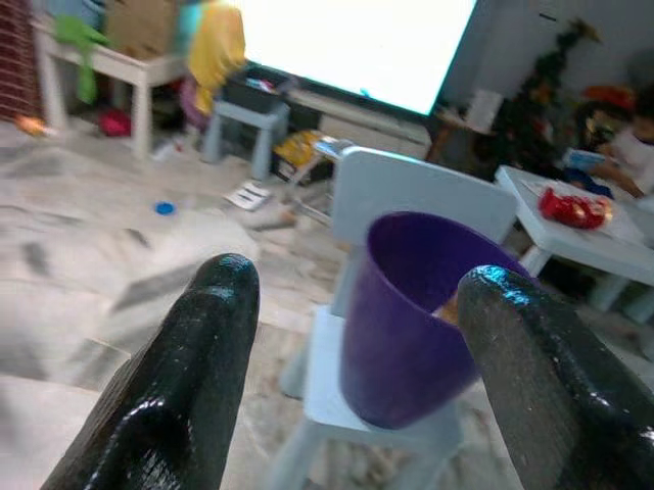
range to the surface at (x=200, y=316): 7.1 cm.
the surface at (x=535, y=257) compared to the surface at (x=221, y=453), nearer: The surface at (x=221, y=453).
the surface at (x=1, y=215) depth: 126.1 cm.
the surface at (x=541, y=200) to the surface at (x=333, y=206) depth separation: 45.7 cm.
